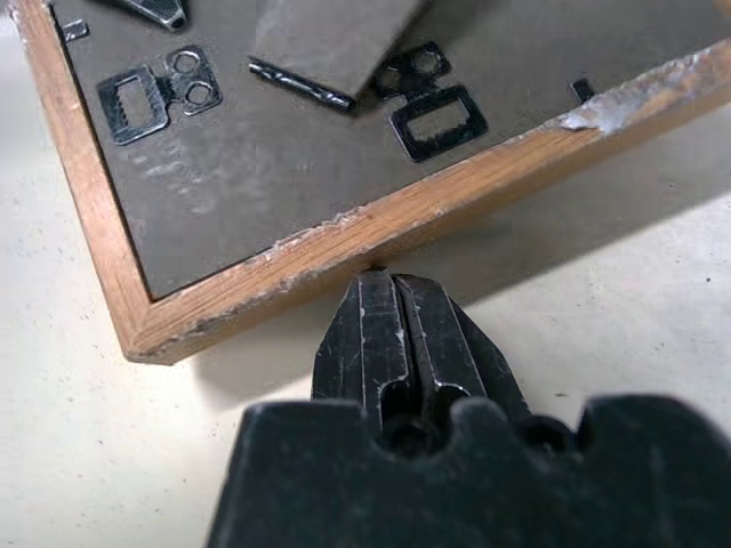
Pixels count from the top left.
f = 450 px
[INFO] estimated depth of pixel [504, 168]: 0.11 m
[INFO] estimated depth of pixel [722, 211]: 0.12 m
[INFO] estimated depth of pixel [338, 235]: 0.10 m
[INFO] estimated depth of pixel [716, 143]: 0.13 m
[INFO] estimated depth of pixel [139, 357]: 0.10 m
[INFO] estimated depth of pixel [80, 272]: 0.14 m
